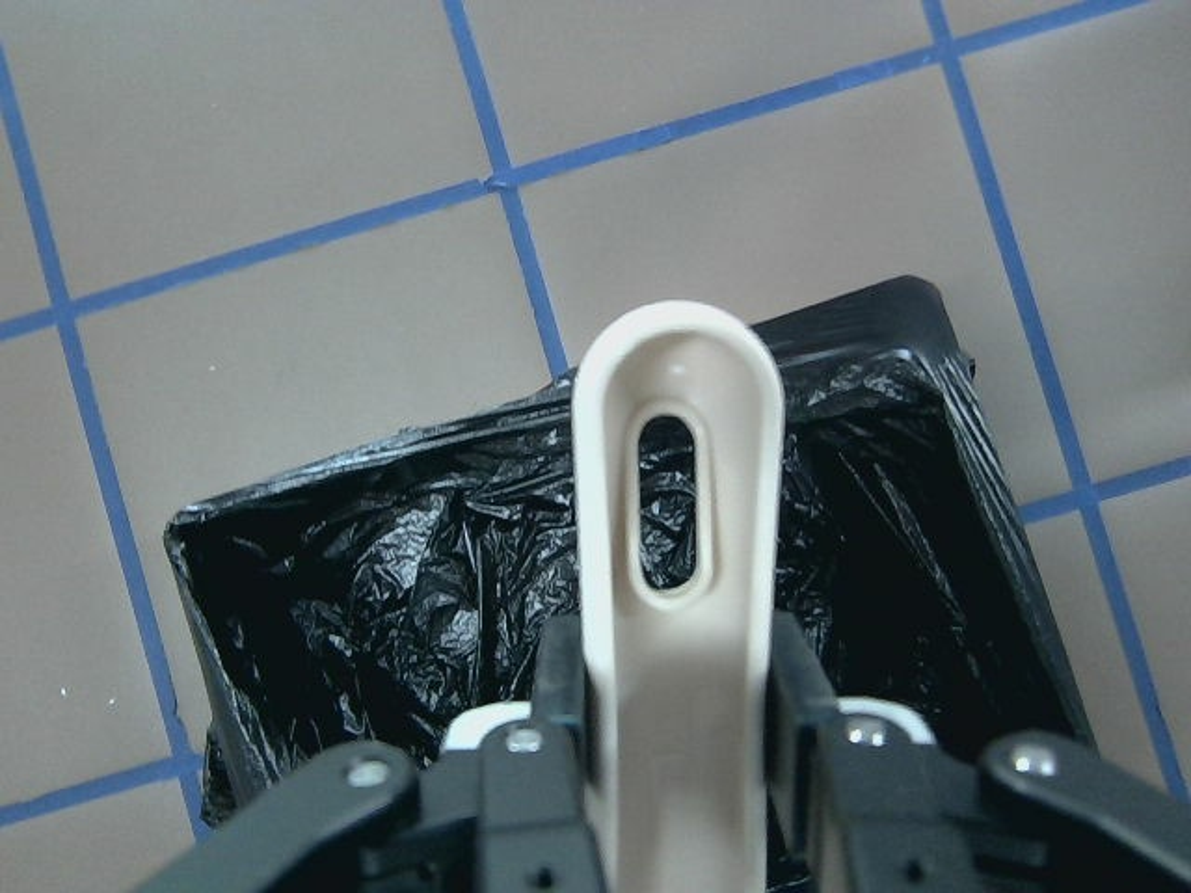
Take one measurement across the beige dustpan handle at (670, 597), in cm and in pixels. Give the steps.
True size: about 3.1 cm
Edge pixels: (581, 597), (771, 597)
Apparent size = 771 - 581 = 190 px
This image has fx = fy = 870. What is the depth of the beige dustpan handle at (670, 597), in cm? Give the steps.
Distance = focal length * true size / apparent size = 870 * 3.1 / 190 = 14.2 cm
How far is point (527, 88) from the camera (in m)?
0.45
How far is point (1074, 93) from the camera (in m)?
0.45
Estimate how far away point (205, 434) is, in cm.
44.7
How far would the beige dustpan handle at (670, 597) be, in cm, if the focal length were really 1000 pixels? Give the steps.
Distance = focal length * true size / apparent size = 1000 * 3.1 / 190 = 16.3 cm
